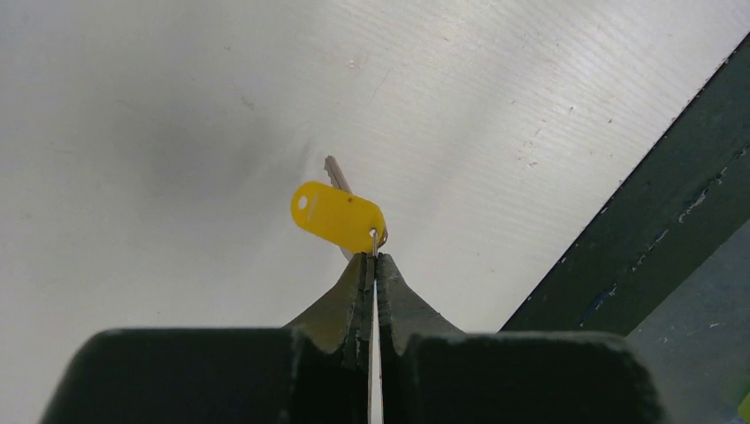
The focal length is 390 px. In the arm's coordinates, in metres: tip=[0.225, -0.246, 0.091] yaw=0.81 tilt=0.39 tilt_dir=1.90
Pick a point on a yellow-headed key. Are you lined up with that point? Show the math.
Yellow-headed key: at (332, 214)
Going straight down, the gripper lands at: (354, 183)
Error right in the picture ≈ -0.015 m
Error up in the picture ≈ 0.016 m, after correcting for the viewing angle (in raw pixels, the point is below the landing spot)
Picture right, in the arm's axes = (cos(yaw), sin(yaw)) = (cos(0.81), sin(0.81)) = (0.689, 0.724)
Picture up, in the arm's axes = (-sin(yaw), cos(yaw)) = (-0.724, 0.689)
Move = error right * picture right + error up * picture up = -0.015 * (0.689, 0.724) + 0.016 * (-0.724, 0.689) = (-0.022, 0.000) m
Goal = tip + move = (0.225, -0.246) + (-0.022, 0.000) = (0.203, -0.246) m
Distance to move = sqrt((-0.022)^2 + 0.000^2) = 0.022 m
Lined up (within 0.02 m)? 0.022 >= 0.02, so no
